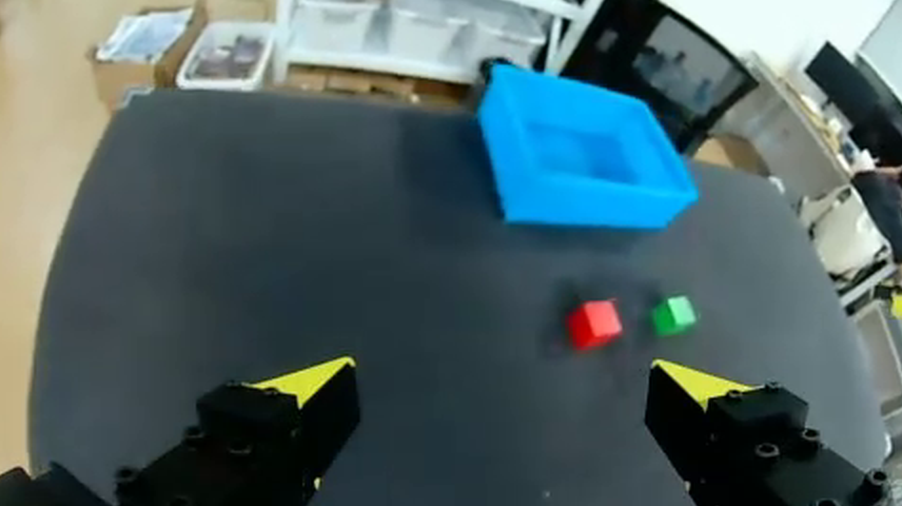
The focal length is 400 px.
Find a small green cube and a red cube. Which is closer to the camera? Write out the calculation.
Small green cube: pixel (672, 314), depth ≈ 36.3 cm
Red cube: pixel (592, 322), depth ≈ 31.8 cm
Comparison: 31.8 < 36.3
Closer: red cube
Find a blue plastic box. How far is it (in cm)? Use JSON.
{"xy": [581, 153], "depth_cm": 50.2}
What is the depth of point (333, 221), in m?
0.31
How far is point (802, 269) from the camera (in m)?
0.61
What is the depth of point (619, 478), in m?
0.27
